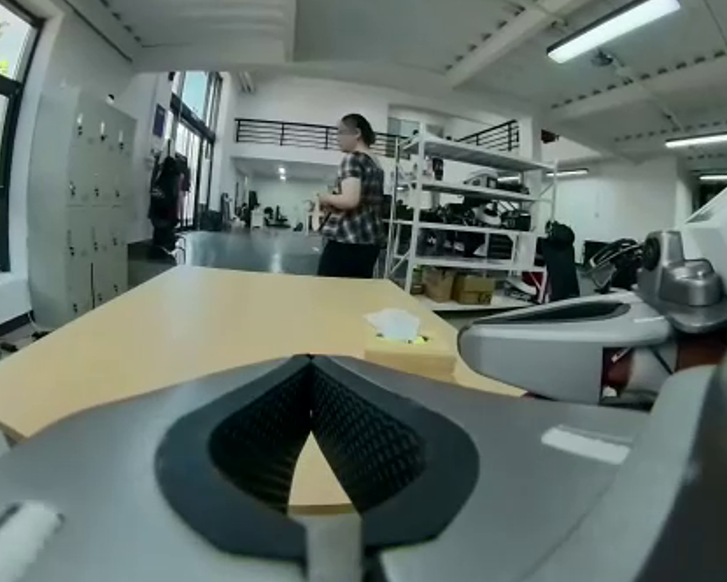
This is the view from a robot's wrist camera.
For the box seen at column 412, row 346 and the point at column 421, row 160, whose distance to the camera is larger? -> the point at column 421, row 160
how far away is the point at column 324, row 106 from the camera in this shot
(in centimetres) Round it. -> Roughly 420 centimetres.
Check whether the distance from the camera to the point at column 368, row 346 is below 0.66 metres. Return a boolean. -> true
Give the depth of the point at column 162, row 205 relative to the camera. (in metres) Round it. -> Looks like 2.36 metres.
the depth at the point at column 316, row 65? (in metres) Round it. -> Estimated at 2.13 metres.
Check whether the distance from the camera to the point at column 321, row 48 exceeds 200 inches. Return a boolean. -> false
